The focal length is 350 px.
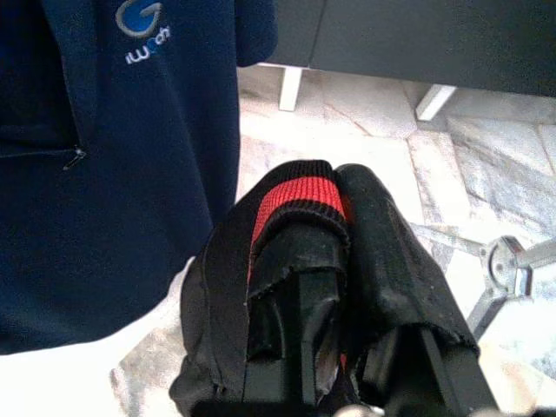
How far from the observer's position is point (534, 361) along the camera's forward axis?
73.5 centimetres

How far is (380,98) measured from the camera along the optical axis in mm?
1018

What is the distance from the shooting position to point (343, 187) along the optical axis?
76 millimetres

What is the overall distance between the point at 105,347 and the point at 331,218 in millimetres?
702

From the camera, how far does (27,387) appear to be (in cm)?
58.4

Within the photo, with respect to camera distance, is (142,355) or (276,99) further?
(276,99)

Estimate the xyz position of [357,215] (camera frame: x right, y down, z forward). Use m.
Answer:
(0.015, 0.002, 0.066)

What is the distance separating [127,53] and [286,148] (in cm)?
67.8

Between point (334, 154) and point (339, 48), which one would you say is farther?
point (334, 154)

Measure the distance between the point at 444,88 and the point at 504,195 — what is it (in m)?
0.328

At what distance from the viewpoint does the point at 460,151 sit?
97.7 cm

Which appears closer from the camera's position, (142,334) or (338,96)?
(142,334)

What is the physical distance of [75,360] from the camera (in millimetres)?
613

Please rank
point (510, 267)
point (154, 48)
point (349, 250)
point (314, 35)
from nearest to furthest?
point (349, 250) → point (154, 48) → point (510, 267) → point (314, 35)

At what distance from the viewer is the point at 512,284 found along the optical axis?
0.427m

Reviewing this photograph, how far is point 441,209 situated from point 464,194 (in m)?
0.089

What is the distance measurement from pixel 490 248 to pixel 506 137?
688mm

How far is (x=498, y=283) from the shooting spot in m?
0.462

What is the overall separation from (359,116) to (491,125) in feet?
1.340

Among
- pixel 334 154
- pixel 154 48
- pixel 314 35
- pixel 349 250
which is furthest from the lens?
pixel 334 154

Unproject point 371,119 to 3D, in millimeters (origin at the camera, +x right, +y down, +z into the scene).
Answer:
(259, -235, 980)

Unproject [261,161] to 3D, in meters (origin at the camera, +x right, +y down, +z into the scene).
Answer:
(-0.043, -0.105, 0.865)

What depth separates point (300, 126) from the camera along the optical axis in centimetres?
93.1
